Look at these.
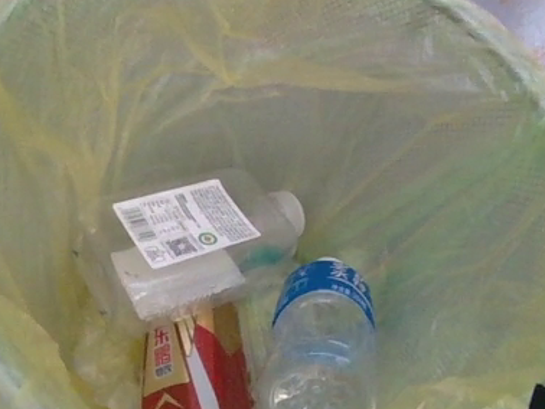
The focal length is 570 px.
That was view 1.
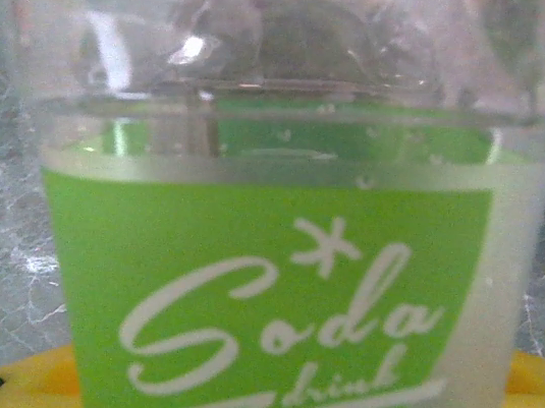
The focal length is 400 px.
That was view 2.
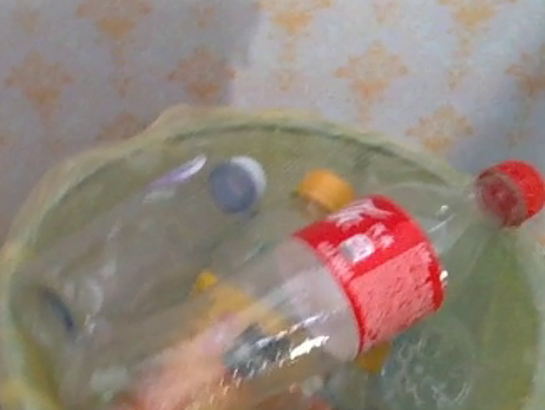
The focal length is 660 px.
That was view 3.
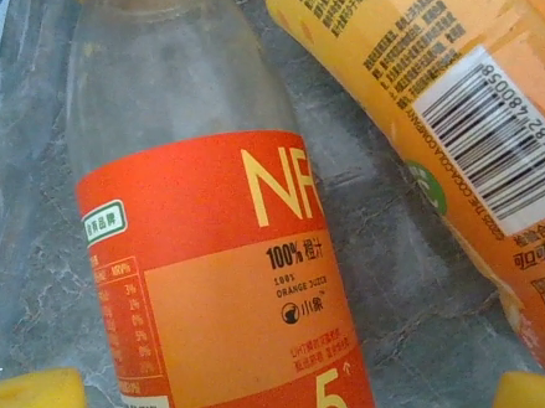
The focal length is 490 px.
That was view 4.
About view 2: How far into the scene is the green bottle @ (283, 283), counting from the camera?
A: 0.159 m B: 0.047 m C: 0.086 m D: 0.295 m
B
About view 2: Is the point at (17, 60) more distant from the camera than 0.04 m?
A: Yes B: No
A
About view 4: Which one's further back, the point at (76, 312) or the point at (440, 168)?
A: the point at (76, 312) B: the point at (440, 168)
A
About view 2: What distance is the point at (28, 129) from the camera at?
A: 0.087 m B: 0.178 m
A
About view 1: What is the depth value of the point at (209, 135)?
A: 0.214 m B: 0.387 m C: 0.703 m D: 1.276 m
B
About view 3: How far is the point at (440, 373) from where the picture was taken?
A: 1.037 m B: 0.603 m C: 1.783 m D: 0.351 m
D
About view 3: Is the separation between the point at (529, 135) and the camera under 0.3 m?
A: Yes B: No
B
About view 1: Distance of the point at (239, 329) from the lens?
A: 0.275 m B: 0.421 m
B
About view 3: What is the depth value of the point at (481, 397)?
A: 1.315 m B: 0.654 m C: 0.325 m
C
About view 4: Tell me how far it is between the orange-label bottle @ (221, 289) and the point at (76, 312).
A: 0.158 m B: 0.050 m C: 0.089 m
C
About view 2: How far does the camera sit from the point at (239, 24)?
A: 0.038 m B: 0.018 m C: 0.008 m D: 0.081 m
D
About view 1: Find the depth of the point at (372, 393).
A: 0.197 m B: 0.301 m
B
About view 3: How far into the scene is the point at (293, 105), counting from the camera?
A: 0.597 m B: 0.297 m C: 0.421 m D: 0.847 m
A
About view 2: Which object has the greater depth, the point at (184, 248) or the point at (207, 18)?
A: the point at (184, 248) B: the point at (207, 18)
B
